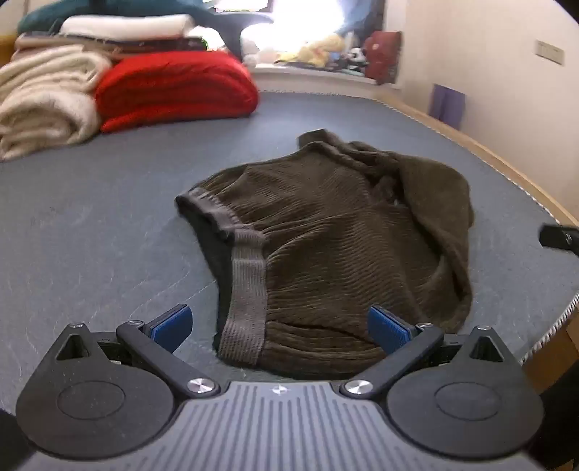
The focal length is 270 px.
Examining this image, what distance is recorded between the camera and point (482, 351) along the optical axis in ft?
0.238

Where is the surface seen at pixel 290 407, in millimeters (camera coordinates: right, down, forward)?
(0, 38, 55)

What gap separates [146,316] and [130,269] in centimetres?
8.6

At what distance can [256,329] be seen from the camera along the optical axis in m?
0.220

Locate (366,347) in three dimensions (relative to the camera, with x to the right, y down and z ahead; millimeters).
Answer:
(68, 89, 218)

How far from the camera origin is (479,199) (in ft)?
1.645

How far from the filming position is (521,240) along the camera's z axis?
38.3 centimetres

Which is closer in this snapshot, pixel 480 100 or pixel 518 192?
pixel 518 192

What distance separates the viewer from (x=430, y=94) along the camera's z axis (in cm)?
132.2

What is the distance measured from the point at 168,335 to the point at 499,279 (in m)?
0.397

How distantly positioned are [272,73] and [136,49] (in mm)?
705

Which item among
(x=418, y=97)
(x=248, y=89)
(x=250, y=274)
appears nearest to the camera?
(x=250, y=274)

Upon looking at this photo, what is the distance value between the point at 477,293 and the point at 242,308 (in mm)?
282

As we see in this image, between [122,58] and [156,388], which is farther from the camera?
[122,58]

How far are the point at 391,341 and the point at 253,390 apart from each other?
7.1 centimetres

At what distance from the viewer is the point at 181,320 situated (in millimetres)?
119

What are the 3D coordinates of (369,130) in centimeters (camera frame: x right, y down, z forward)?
(26.9, -37.6, 81.4)

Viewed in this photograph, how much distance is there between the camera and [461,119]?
120.6 cm

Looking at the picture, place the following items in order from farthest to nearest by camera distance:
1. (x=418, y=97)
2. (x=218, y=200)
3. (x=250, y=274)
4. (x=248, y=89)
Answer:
1. (x=418, y=97)
2. (x=248, y=89)
3. (x=218, y=200)
4. (x=250, y=274)

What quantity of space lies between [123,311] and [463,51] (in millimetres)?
1873

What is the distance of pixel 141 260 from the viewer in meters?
0.306

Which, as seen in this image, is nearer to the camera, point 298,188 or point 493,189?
point 298,188

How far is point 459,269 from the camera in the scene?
0.273 m
